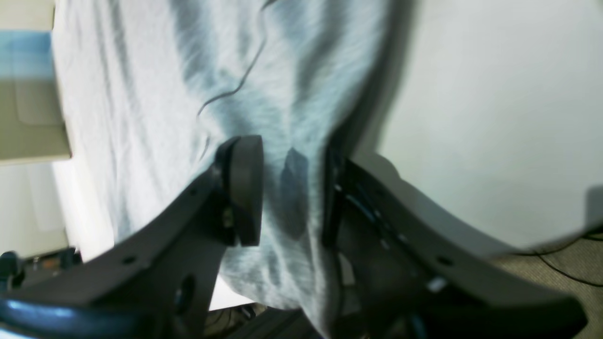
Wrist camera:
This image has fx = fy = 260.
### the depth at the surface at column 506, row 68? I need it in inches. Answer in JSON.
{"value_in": 2.8}

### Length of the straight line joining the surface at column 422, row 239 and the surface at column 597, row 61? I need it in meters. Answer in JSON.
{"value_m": 0.058}

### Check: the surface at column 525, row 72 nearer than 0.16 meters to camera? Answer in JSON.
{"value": true}

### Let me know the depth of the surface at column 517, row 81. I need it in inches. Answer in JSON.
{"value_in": 2.7}

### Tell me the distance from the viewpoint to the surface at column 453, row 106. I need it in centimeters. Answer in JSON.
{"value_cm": 8.0}

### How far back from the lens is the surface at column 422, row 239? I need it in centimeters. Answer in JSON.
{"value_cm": 6.2}

